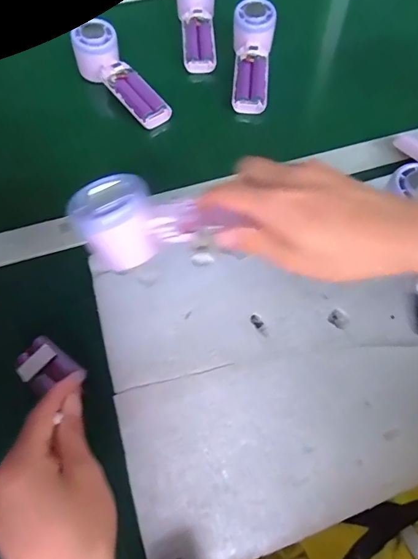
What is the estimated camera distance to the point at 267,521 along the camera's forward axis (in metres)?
0.30

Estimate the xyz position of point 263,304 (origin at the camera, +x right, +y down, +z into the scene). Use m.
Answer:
(0.051, 0.024, 0.371)

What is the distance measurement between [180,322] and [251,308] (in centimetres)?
6.8

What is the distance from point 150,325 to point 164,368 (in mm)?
42

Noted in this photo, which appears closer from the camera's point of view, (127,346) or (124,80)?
(127,346)

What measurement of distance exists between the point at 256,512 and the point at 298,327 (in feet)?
0.50

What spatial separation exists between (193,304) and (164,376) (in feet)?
0.23

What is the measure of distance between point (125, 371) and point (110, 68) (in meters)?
0.39

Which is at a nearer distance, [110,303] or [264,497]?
[264,497]

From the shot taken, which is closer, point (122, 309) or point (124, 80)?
point (122, 309)

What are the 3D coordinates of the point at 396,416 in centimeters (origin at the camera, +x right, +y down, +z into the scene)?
(15.5, 11.3, 32.8)

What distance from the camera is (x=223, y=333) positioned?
0.36m

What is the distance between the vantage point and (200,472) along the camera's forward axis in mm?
313

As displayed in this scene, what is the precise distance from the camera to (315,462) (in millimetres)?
313

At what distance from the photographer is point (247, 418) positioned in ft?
1.08

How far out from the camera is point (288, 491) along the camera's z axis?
30.4cm

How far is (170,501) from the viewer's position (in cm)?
30.5

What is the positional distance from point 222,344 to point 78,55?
416 mm

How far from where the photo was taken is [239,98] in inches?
19.82

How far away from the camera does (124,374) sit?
0.34 meters

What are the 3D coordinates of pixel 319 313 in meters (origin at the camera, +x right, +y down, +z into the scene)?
(0.103, 0.032, 0.371)

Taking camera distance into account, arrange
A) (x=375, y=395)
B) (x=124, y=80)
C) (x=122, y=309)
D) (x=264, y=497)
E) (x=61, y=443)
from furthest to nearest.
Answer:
(x=124, y=80), (x=122, y=309), (x=375, y=395), (x=264, y=497), (x=61, y=443)

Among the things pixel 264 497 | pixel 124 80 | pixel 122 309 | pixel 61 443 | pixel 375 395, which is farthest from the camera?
pixel 124 80
